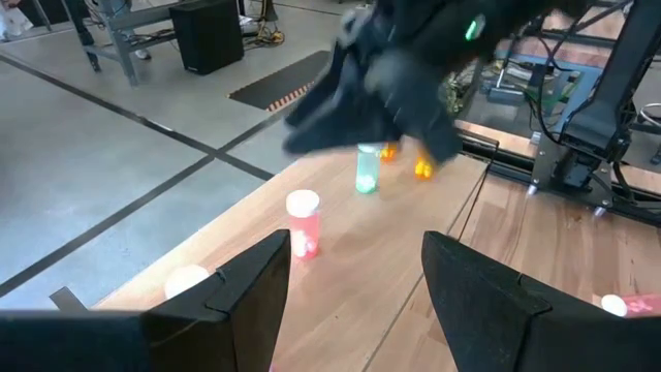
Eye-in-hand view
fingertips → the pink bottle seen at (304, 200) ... 16 centimeters.
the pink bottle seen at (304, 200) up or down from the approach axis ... Down.
